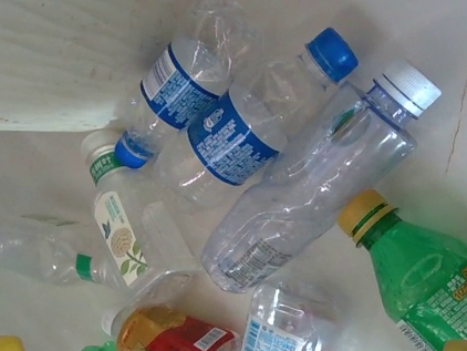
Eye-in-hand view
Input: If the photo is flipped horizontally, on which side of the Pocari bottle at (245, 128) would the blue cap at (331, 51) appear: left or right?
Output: left
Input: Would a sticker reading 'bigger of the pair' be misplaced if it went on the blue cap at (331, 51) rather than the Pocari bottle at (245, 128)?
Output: yes
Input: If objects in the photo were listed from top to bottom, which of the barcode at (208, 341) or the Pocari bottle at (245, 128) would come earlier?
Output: the Pocari bottle
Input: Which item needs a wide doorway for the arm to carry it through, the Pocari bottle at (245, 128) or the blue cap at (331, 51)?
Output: the Pocari bottle
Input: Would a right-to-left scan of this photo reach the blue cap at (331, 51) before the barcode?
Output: yes
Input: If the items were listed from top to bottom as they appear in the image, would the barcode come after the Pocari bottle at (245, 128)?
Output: yes
